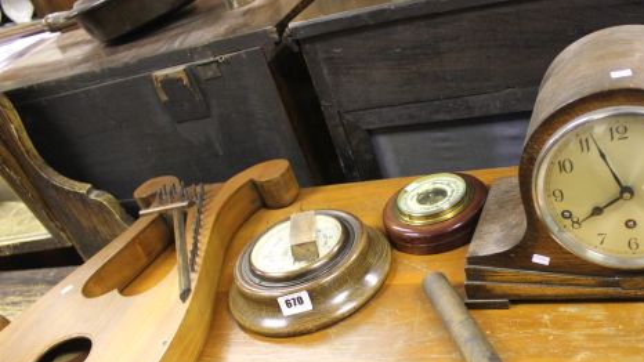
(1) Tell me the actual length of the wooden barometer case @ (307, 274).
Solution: 6.2 inches.
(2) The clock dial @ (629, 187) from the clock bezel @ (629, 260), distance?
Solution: 2.5 inches.
